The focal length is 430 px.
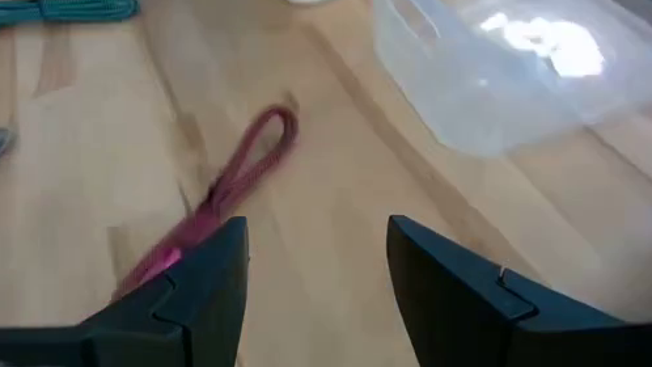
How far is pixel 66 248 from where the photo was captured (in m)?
0.215

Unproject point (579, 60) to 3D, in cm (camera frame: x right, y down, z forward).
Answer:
(16.6, -8.1, 29.1)

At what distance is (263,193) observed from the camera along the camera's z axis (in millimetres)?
235

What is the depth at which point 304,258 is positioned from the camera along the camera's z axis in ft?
0.704

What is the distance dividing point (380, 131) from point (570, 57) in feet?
0.474

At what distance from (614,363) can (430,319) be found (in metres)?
0.044

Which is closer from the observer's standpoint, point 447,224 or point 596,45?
point 447,224

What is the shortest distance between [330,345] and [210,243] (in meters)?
0.122

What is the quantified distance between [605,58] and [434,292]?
27.9 cm

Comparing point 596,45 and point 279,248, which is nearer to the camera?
point 279,248

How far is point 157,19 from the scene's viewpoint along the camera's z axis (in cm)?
32.7

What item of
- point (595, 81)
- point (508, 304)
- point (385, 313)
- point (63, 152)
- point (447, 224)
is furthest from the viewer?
point (595, 81)

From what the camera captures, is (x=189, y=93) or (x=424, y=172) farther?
(x=189, y=93)

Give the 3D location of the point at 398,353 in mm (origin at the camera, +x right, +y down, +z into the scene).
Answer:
(31, 74, 191)

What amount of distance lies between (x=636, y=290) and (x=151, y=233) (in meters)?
0.235

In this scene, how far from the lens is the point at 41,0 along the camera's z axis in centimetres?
31.9

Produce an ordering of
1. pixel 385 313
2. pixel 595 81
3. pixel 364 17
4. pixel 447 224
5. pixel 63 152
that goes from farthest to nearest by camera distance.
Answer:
pixel 364 17 > pixel 595 81 > pixel 63 152 > pixel 447 224 > pixel 385 313

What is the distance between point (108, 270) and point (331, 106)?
0.525ft

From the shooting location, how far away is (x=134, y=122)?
265 mm

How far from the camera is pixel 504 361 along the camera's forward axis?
0.068 meters

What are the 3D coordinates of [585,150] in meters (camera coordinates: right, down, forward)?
(0.146, -0.019, 0.252)

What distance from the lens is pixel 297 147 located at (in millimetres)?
253

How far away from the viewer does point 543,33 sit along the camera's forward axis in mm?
308
